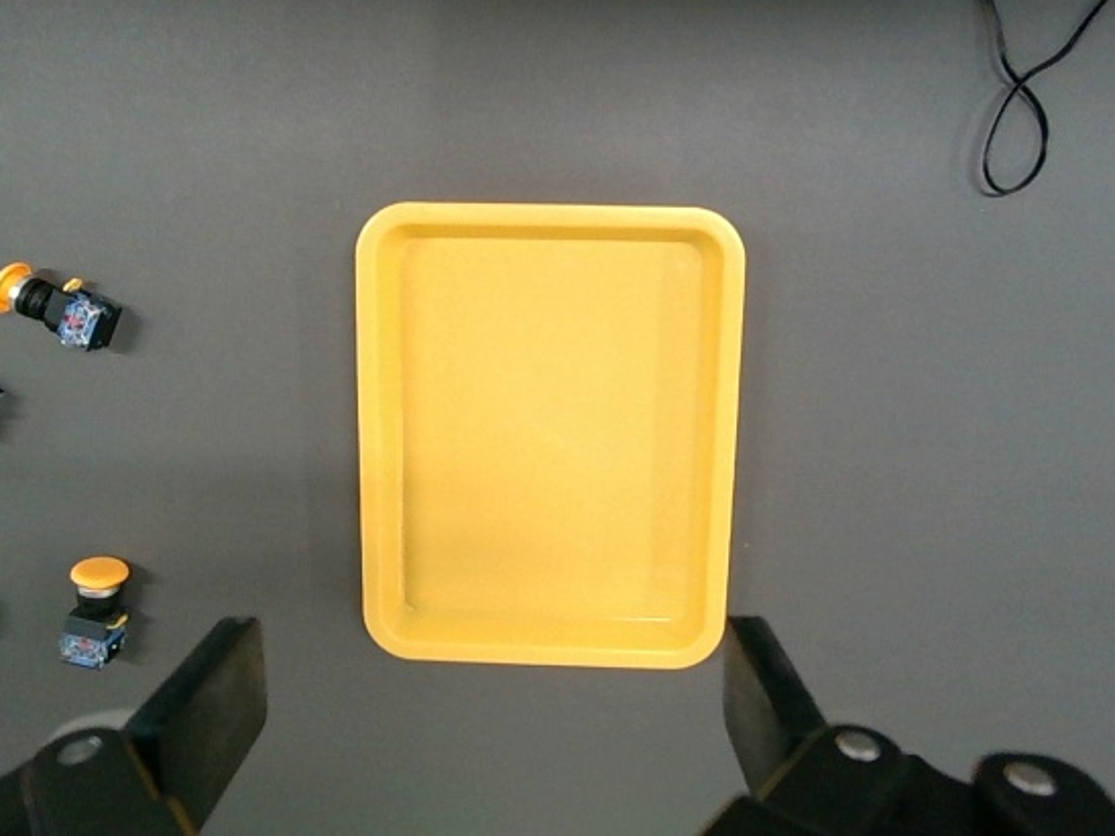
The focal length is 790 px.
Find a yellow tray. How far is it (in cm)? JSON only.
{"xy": [550, 348], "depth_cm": 57.3}
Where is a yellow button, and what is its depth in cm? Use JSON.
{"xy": [98, 572], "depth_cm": 60.1}
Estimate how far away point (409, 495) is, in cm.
59.4
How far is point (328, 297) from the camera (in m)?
0.578
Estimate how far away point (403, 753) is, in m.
0.631
